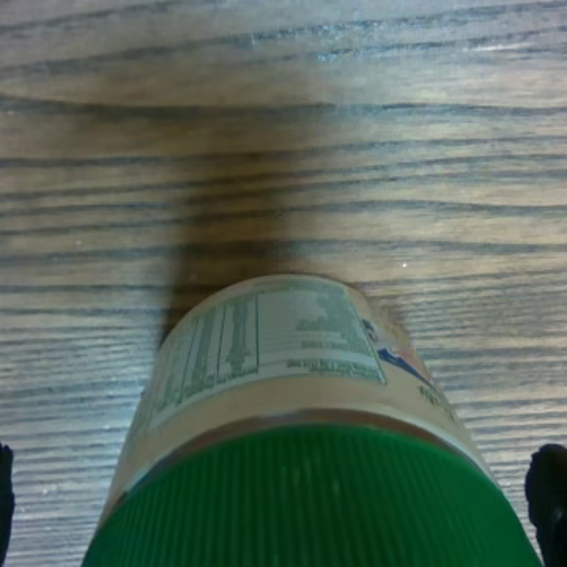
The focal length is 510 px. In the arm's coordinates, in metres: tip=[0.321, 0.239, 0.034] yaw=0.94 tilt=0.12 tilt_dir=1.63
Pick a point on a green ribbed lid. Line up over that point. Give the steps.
Green ribbed lid: at (306, 495)
Spot straight below the gripper: (270, 363)
Error right in the picture ≈ 0.000 m
Error up in the picture ≈ 0.022 m (as if seen from straight overhead; perspective puts the point's pixel below the landing spot)
Picture right, in the arm's axes = (cos(yaw), sin(yaw)) = (cos(0.94), sin(0.94)) = (0.590, 0.808)
Picture up, in the arm's axes = (-sin(yaw), cos(yaw)) = (-0.808, 0.590)
Move = error right × picture right + error up × picture up = 0.000 × (0.590, 0.808) + 0.022 × (-0.808, 0.590) = (-0.018, 0.013) m
Goal = tip + move = (0.321, 0.239) + (-0.018, 0.013) = (0.303, 0.252) m
Distance to move = √((-0.018)² + 0.013²) = 0.022 m
Lined up already (within 0.02 m)? 0.022 ≥ 0.02, so no
